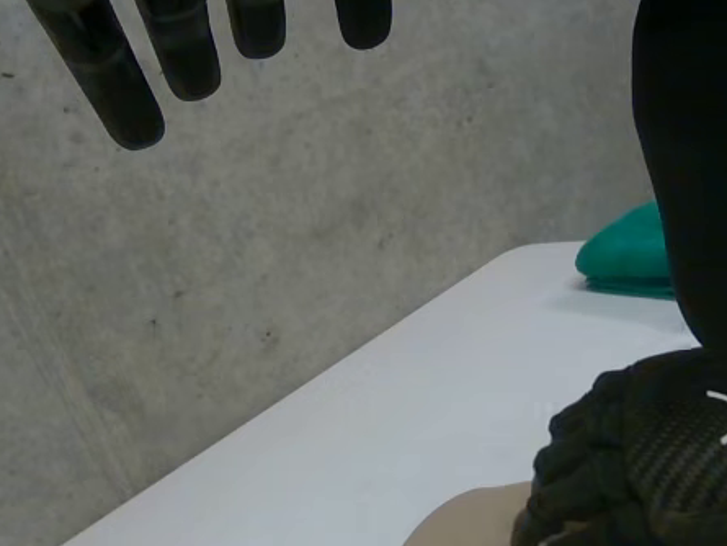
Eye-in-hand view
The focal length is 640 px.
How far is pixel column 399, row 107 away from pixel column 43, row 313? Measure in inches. 20 in
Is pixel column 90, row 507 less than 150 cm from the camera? yes
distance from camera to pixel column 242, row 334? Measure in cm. 74 cm
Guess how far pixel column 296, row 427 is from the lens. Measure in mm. 673 mm
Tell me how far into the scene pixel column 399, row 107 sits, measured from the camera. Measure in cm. 88 cm
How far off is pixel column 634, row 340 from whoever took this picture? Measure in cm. 57 cm
